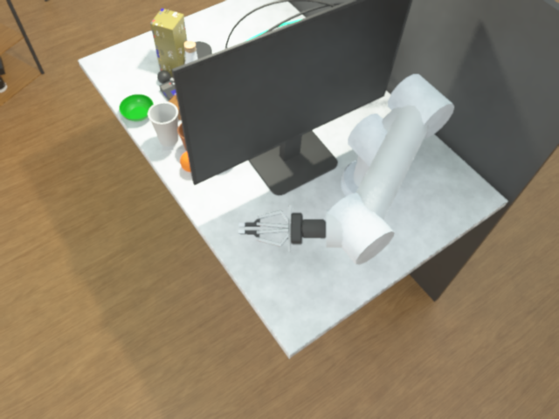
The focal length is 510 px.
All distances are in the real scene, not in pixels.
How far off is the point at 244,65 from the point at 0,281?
60.14 inches

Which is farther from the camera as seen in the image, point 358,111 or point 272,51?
point 358,111

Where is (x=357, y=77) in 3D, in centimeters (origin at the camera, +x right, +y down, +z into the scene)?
(20.1, -34.1, 131.2)

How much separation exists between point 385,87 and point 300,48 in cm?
41.1

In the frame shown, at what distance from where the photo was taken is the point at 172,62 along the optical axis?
1558mm

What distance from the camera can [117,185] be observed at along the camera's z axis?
227.7 centimetres

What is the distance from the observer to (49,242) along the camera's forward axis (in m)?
2.115

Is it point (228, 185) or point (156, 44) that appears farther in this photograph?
point (156, 44)

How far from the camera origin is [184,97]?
3.355ft

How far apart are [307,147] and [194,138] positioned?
43.7 cm

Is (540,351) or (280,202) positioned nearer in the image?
(280,202)

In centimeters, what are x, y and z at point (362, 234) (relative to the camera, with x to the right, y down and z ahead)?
(17.3, 5.2, 106.6)

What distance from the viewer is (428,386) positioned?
6.102 feet

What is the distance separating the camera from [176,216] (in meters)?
2.204

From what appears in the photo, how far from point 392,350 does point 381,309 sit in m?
0.165

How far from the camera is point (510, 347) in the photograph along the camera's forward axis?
1.948 metres

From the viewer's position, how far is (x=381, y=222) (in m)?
1.086
